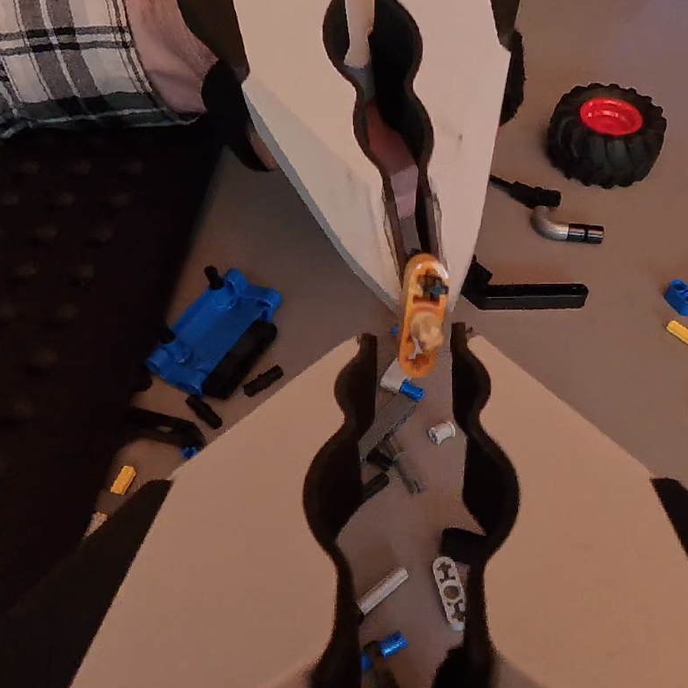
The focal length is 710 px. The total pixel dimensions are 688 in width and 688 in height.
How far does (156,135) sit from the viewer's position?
13.74 inches

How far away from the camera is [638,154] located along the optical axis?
33.4 centimetres

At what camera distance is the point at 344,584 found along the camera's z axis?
0.258 ft

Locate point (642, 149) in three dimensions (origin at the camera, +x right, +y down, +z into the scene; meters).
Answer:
(0.144, -0.090, 0.334)

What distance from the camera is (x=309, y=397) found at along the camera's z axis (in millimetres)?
111

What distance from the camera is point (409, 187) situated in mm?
247

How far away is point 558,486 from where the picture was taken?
0.293ft

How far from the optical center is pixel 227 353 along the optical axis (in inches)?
10.99

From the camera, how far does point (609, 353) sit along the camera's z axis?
0.282 m

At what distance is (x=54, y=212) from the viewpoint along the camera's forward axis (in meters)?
0.313
